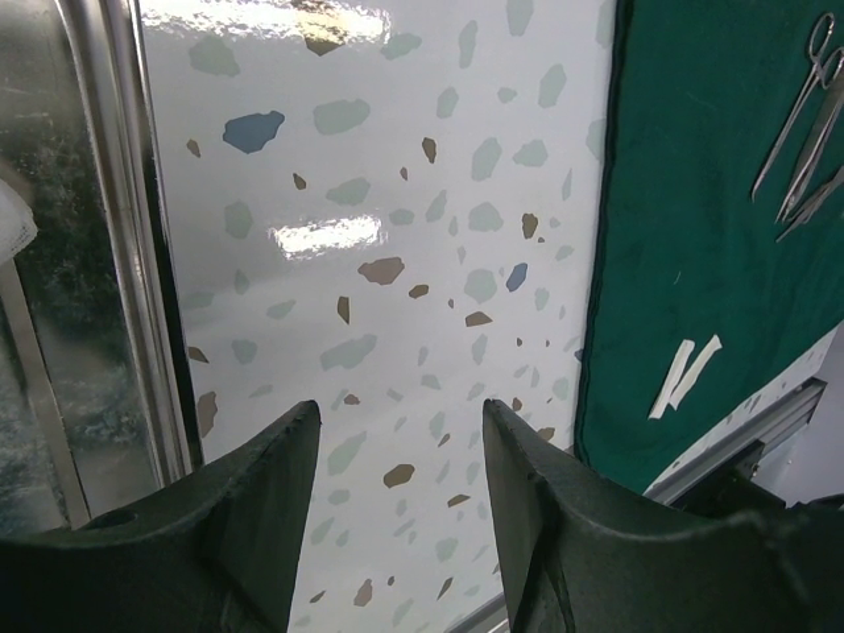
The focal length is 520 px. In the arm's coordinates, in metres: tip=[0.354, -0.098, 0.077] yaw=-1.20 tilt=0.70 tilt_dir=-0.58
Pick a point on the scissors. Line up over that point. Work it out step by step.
Scissors: pixel (824, 71)
Where the gripper would land: (309, 320)
Offset right in the image ≈ 0.400 m
Offset up in the image ≈ 0.089 m
Image right, in the arm's axes = (cos(yaw), sin(yaw)) = (cos(-1.20), sin(-1.20)) = (0.362, -0.932)
Image up, in the arm's axes = (-sin(yaw), cos(yaw)) = (0.932, 0.362)
Move = offset right × image right + offset up × image up = 0.400 × (0.362, -0.932) + 0.089 × (0.932, 0.362) = (0.228, -0.341) m
New position = tip + move = (0.354, -0.098) + (0.228, -0.341) = (0.582, -0.439) m
Length of the move = √(0.228² + (-0.341)²) = 0.410 m
Already lined up (within 0.02 m)? 0.410 ≥ 0.02, so no
